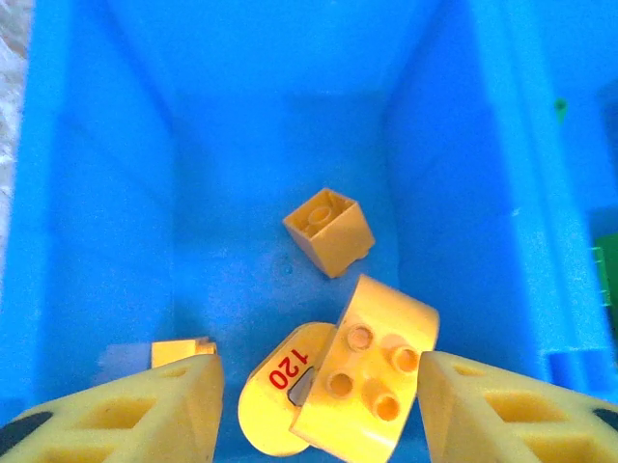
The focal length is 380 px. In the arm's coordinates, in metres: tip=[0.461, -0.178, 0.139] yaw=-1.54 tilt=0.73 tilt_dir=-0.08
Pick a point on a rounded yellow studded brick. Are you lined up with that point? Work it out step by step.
Rounded yellow studded brick: pixel (372, 377)
Spot straight below the gripper: (301, 359)
Error right in the image ≈ 0.021 m
Error up in the image ≈ -0.004 m
Image right, in the arm's axes = (cos(yaw), sin(yaw)) = (cos(-1.54), sin(-1.54)) = (0.031, -1.000)
Image up, in the arm's axes = (-sin(yaw), cos(yaw)) = (1.000, 0.031)
Move = error right × image right + error up × image up = 0.021 × (0.031, -1.000) + (-0.004) × (1.000, 0.031) = (-0.003, -0.021) m
New position = tip + move = (0.461, -0.178) + (-0.003, -0.021) = (0.458, -0.199) m
Distance to move = √((-0.003)² + (-0.021)²) = 0.021 m
Lined up (within 0.02 m)? 0.021 ≥ 0.02, so no
